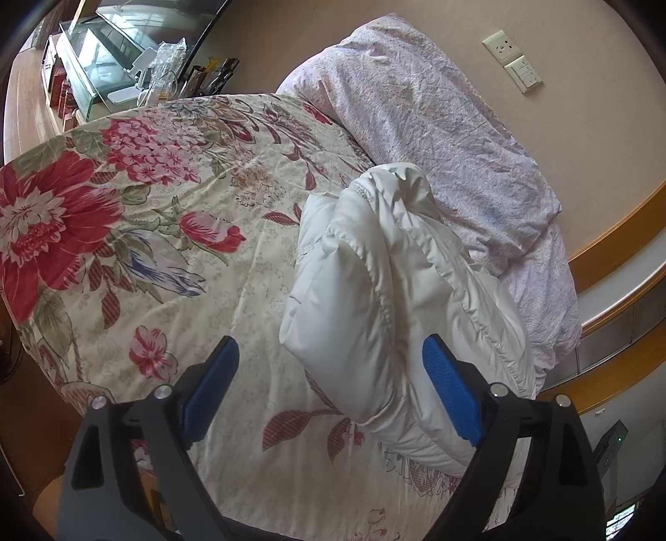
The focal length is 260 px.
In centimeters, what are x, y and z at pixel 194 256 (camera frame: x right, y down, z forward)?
(-8.3, -0.9, 13.8)

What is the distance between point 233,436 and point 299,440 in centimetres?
4.1

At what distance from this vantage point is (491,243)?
0.461 m

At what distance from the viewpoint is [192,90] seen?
1.777 feet

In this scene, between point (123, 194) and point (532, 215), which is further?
point (532, 215)

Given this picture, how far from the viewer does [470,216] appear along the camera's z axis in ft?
1.482

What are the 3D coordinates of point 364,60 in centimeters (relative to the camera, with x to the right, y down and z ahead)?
(6.6, -42.0, 37.6)

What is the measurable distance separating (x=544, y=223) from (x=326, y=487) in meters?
0.673

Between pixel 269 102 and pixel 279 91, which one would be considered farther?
pixel 279 91

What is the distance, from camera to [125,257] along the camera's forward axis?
10.5 cm

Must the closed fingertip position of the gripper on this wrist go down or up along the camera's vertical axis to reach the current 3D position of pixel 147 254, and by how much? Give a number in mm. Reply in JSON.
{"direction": "up", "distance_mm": 45}

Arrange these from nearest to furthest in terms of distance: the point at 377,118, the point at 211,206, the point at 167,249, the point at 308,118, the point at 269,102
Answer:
1. the point at 167,249
2. the point at 211,206
3. the point at 269,102
4. the point at 308,118
5. the point at 377,118

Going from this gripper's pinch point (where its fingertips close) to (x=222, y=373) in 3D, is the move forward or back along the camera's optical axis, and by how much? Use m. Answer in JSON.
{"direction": "back", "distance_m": 0.041}

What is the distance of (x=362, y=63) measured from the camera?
376mm

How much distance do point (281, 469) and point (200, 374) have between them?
0.082m

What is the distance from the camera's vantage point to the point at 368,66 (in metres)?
0.378

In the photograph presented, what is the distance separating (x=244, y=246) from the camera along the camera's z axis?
0.549 ft

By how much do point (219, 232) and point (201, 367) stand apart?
0.334 ft

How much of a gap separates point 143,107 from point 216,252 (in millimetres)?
169

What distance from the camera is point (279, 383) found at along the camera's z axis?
5.50 inches

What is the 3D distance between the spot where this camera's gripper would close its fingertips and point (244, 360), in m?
0.051

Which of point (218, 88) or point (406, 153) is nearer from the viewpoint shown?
point (406, 153)

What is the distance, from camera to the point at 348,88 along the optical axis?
385 millimetres

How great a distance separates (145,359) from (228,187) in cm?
13.9

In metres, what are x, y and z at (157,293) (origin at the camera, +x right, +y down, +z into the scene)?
(-0.092, 0.011, 0.112)

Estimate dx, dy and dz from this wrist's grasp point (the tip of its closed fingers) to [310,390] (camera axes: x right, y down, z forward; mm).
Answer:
(-14, 41, 20)

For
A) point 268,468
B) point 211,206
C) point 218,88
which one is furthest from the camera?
point 218,88
